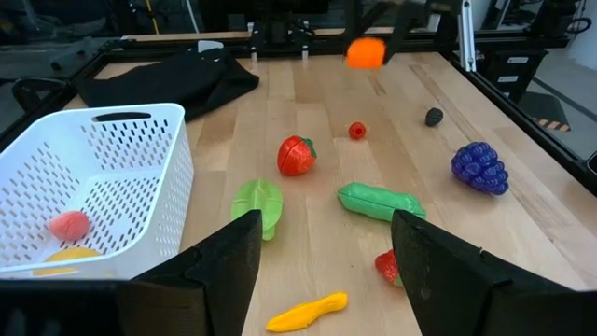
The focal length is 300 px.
What's the camera's distance to the white tub near (104, 188)? Tell me briefly. -> Looks like 34.8 centimetres.
camera to pixel (57, 38) distance pls
Tell me briefly. -> Roughly 260.1 centimetres from the viewpoint.
Does pixel (564, 70) appear closer to the camera than pixel (119, 225) in this picture? (Y/N) -> N.
